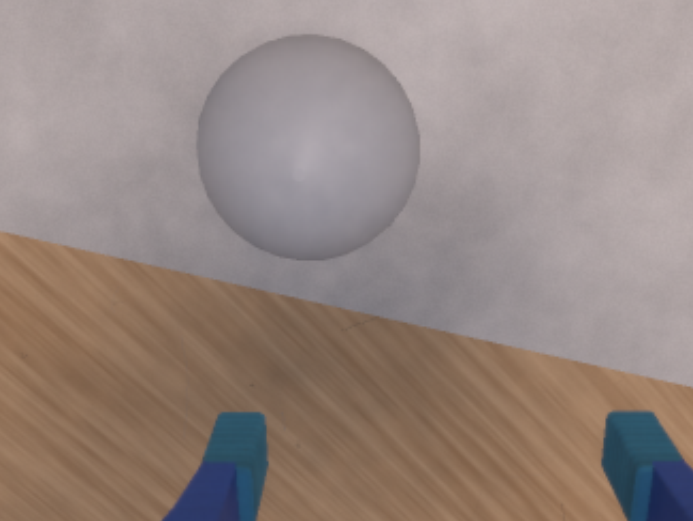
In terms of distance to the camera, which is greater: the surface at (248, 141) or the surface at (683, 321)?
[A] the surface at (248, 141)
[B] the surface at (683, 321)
B
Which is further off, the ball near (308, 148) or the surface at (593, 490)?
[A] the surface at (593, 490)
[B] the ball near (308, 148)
A
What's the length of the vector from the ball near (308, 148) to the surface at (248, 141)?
1.6cm
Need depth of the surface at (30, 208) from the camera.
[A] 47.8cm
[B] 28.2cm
B
